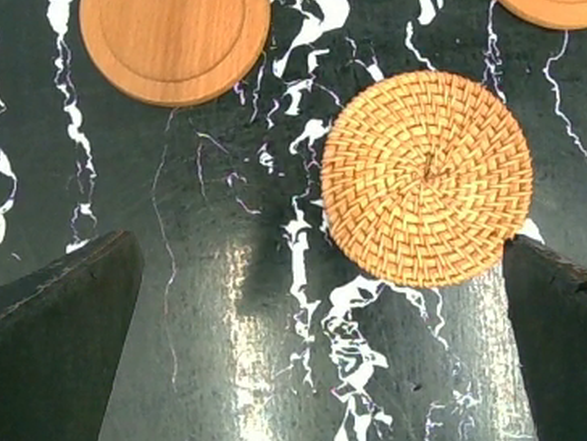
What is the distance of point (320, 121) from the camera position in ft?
0.965

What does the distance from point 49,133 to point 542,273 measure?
25.1cm

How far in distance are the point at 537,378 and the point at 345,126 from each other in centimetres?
18.2

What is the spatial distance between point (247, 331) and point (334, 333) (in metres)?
0.040

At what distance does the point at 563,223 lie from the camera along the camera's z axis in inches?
11.29

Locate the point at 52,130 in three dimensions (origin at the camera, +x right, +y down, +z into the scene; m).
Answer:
(-0.115, -0.043, 0.303)

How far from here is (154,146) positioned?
0.299m

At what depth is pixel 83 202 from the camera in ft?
0.989

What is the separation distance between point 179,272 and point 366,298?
8.8 cm

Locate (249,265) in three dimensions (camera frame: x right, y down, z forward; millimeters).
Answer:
(-20, 20, 296)

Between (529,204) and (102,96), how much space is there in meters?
0.208

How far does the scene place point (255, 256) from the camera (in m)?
0.296

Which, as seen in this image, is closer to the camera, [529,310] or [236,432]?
[529,310]

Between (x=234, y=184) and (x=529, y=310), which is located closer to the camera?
(x=529, y=310)

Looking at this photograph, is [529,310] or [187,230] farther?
[187,230]

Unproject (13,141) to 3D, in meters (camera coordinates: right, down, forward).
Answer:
(-0.134, -0.038, 0.304)

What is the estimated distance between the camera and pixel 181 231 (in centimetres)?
29.9

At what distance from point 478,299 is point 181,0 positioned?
196 millimetres

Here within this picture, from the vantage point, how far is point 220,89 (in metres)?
0.291

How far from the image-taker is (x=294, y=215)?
0.295 meters

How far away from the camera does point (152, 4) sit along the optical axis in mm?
293
